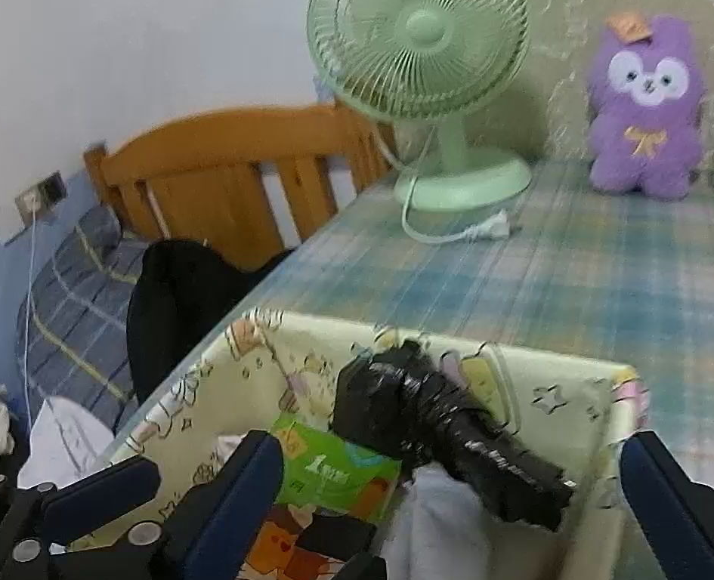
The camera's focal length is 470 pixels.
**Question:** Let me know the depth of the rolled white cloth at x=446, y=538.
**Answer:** roughly 14.0 centimetres

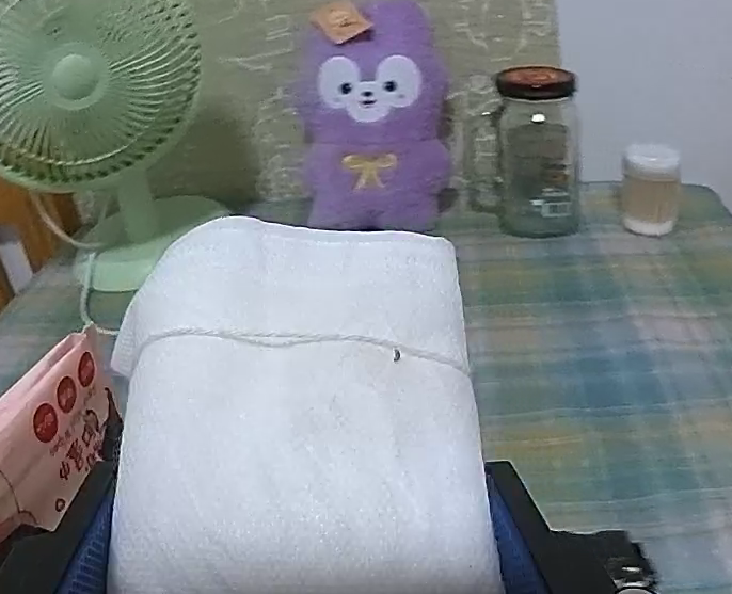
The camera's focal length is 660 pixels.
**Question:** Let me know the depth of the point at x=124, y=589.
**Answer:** roughly 9.1 centimetres

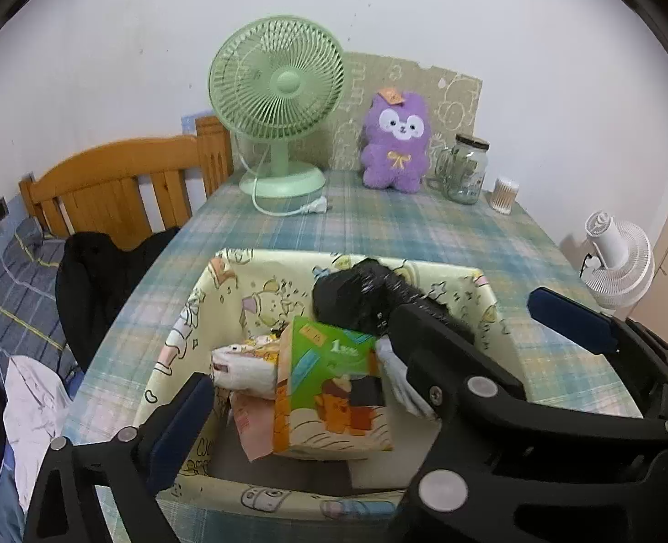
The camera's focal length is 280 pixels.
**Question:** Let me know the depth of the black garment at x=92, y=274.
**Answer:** roughly 51.0 centimetres

